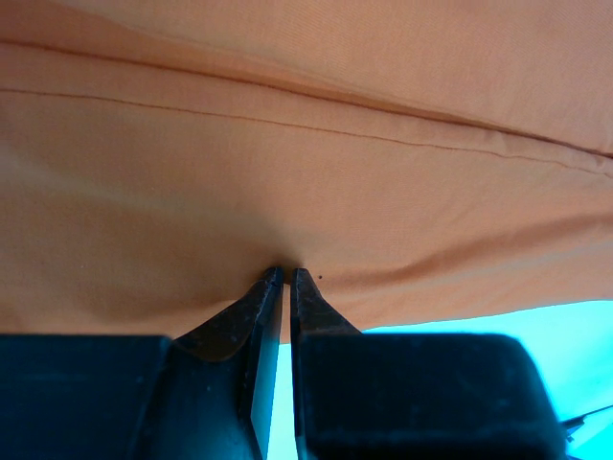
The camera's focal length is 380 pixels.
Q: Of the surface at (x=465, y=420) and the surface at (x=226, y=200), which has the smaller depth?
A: The surface at (x=465, y=420)
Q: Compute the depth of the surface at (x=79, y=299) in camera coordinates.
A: 12.5 centimeters
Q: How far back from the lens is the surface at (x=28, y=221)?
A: 10.5 centimeters
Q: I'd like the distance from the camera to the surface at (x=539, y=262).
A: 20.9 centimeters
